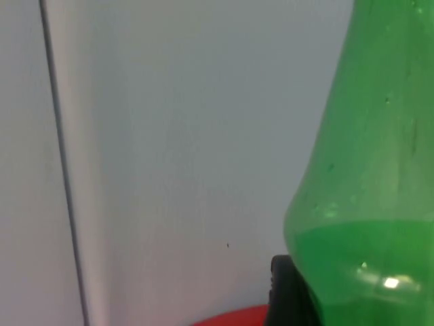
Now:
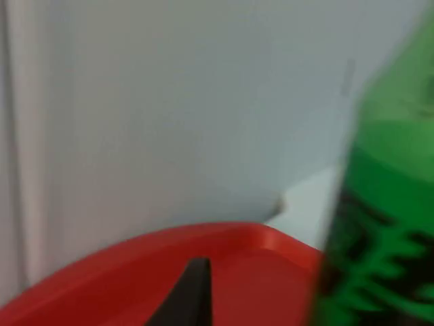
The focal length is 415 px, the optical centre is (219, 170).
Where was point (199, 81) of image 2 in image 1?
[261, 174]
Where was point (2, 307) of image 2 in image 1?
out of view
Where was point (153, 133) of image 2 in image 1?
[218, 228]
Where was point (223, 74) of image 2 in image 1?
[287, 162]
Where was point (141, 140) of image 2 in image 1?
[206, 237]
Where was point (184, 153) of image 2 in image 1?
[251, 242]
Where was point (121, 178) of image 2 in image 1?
[189, 274]
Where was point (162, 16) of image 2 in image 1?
[221, 124]
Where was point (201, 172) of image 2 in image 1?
[270, 258]
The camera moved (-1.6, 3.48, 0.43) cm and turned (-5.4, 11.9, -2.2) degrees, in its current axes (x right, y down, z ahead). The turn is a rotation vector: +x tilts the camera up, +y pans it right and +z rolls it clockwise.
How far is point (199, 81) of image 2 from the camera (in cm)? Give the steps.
In image 1: (261, 174)
Lens distortion: small
With the camera's turn undone = (261, 174) rotated by (5.4, -11.9, 2.2) degrees = (175, 135)
Shift in y = 135 - 81 = 54 px
Pixels from centre = 135 - 170 = -35 px
Depth = (focal length * move down - pixels from centre * move ahead) / shift = (415 * 3.48 - (-35) * 0.43) / 54 = (1444.2 - (-15.05)) / 54 = 1459.25 / 54 = 27.0 cm
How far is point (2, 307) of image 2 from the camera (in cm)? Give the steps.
In image 1: out of view, so can't triangulate
Depth by eye ~ 22.1 cm
